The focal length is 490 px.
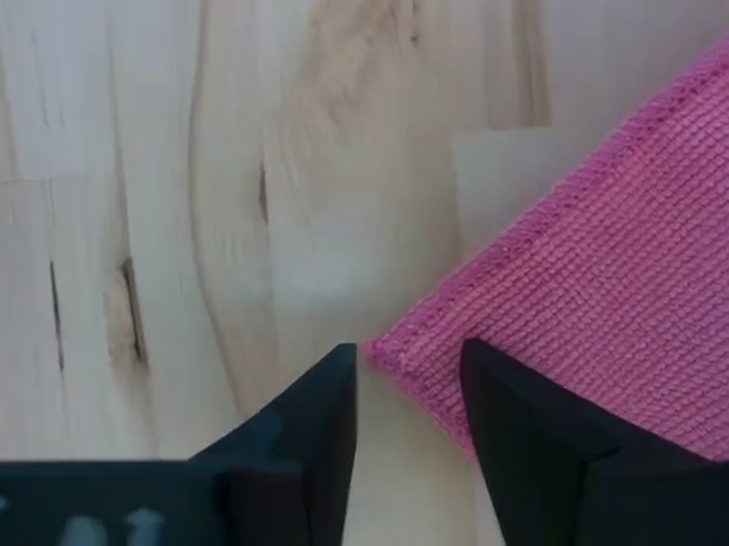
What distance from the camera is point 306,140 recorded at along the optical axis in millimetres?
112

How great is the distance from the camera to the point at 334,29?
0.362ft

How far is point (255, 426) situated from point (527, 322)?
0.201ft

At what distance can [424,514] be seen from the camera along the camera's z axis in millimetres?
110

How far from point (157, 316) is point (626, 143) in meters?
0.111

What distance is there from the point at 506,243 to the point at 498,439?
40 millimetres

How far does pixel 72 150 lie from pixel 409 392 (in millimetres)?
99

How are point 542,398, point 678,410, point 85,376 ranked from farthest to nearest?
point 85,376
point 678,410
point 542,398

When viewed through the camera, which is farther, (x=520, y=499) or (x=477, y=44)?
(x=477, y=44)

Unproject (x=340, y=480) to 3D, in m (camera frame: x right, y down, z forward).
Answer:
(-0.004, 0.034, 0.081)

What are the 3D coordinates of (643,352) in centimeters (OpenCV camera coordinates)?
(5.6, 1.6, 9.9)

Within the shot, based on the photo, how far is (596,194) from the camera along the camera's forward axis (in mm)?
100

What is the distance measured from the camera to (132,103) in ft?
0.383

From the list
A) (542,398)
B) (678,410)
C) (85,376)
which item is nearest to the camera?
(542,398)

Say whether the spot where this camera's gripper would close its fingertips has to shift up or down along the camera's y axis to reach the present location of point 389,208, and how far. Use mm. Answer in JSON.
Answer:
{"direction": "up", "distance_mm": 35}

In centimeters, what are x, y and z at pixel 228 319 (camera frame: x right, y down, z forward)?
(-3.2, 1.1, 11.6)

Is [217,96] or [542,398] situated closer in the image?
[542,398]

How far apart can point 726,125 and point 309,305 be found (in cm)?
9.3

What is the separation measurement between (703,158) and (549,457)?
70 millimetres

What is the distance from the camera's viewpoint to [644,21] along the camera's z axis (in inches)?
4.02

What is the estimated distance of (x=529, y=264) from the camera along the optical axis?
10.2 cm

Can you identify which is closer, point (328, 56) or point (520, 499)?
point (520, 499)

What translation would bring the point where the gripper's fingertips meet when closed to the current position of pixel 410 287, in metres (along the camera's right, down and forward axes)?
(0.001, -0.017, 0.001)

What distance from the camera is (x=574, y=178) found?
101 mm

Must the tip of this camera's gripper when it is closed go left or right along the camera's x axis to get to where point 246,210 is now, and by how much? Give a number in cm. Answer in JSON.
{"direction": "left", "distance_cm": 3.7}

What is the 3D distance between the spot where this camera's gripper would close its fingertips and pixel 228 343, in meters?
0.042

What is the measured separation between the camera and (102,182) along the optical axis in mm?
118
